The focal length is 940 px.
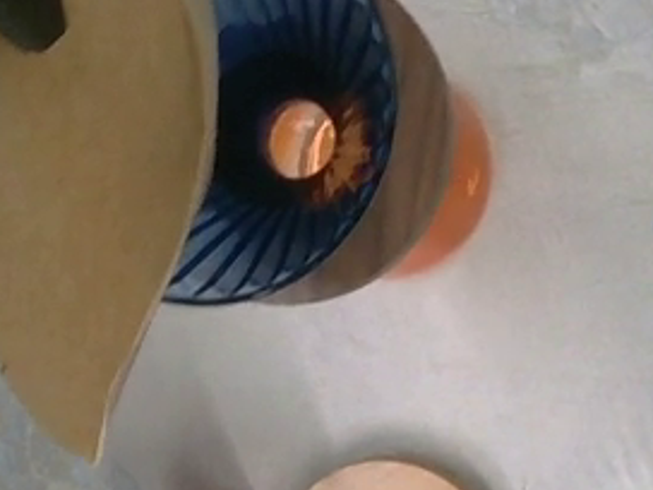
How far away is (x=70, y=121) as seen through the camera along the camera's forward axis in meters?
0.174

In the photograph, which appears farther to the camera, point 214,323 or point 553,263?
point 214,323

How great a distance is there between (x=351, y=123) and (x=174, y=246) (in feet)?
0.382

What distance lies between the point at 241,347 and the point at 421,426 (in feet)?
0.298

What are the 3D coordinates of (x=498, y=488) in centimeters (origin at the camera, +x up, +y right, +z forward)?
(-10.7, 7.5, 39.6)

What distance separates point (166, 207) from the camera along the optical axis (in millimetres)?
169

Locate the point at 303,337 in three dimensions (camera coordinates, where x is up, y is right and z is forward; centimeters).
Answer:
(-4.2, -1.0, 42.6)

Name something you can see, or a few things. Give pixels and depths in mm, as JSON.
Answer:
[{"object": "filter", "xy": [78, 145], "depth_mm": 173}, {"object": "dripper", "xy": [284, 99], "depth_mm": 298}]

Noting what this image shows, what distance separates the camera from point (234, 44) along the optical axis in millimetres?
277

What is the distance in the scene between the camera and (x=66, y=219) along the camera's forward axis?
0.173m

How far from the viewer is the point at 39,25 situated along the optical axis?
0.172 meters

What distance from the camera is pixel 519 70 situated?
399 millimetres

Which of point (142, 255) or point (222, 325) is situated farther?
point (222, 325)

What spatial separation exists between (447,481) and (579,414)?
0.211ft

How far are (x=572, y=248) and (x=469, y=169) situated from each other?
57mm

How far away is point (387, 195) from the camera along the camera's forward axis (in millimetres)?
248

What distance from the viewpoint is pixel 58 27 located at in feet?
0.577
